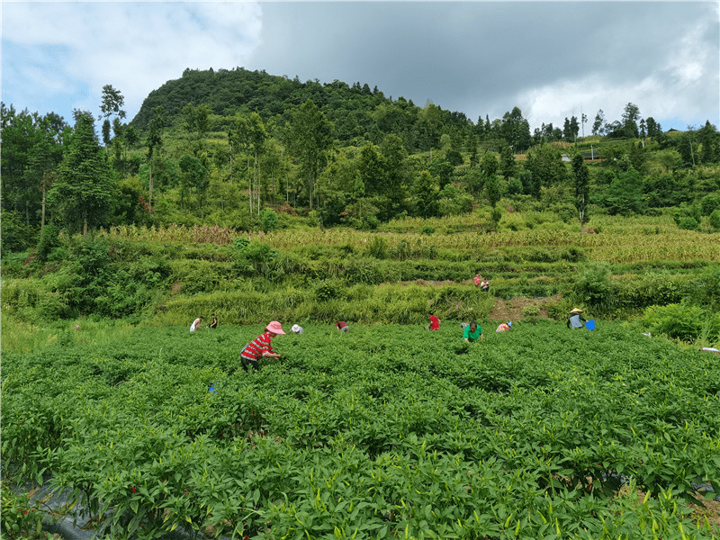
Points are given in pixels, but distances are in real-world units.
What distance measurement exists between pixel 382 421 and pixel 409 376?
1968 mm

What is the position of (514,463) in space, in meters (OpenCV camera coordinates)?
(1.47, 1.84, 3.45)

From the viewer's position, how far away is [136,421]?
4441 mm

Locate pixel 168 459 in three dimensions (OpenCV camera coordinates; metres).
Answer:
(-1.82, 1.80, 3.45)

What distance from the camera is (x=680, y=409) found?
421cm

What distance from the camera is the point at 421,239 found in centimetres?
2975

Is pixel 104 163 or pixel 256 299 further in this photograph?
pixel 104 163

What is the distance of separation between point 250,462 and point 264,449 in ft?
0.53

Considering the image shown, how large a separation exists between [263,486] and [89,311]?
21.6 meters

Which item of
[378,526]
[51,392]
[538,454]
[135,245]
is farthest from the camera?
[135,245]

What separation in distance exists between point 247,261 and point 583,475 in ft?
67.7

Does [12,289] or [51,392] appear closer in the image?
[51,392]

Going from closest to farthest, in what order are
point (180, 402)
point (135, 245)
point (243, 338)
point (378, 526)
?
point (378, 526) < point (180, 402) < point (243, 338) < point (135, 245)

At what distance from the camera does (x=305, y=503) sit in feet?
9.05

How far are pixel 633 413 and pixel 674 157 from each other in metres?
83.1

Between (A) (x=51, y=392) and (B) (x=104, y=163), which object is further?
(B) (x=104, y=163)

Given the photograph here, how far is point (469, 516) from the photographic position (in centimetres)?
289

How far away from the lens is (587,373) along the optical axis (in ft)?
21.3

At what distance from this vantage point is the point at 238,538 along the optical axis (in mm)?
3301

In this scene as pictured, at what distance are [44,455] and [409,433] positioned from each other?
15.2 ft

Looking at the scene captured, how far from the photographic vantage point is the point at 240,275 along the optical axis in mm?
21750

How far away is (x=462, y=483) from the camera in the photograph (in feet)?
9.93

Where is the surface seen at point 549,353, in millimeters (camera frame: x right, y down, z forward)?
(4304, 1891, 8227)
